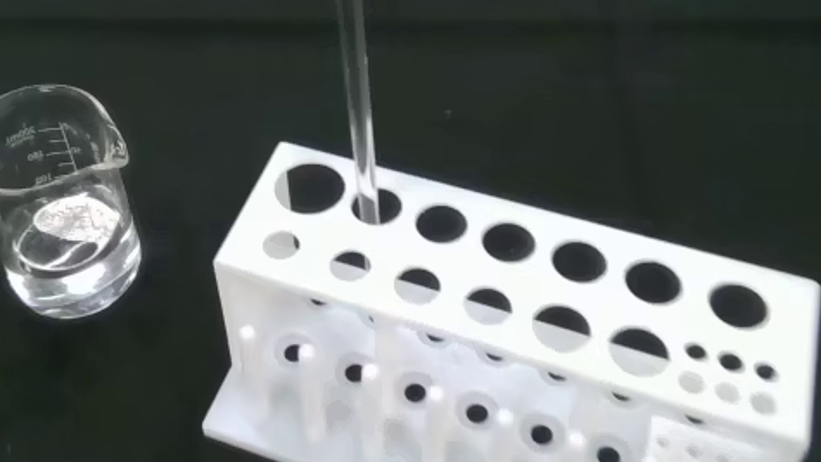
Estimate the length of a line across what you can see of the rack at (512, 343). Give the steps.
Actual size ≈ 22.7 cm
Edges: (219, 289), (807, 444)
Size in the image = √((807 - 219)² + (444 - 289)²) = 608 px
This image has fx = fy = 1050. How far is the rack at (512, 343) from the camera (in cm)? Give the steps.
Distance = focal length · actual size / size in the image = 1050 · 22.7 / 608 = 39.2 cm
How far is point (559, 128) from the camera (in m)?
0.592
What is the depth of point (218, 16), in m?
0.675
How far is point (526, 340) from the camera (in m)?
0.396
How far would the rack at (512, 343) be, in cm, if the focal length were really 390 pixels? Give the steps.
Distance = focal length · actual size / size in the image = 390 · 22.7 / 608 = 14.6 cm
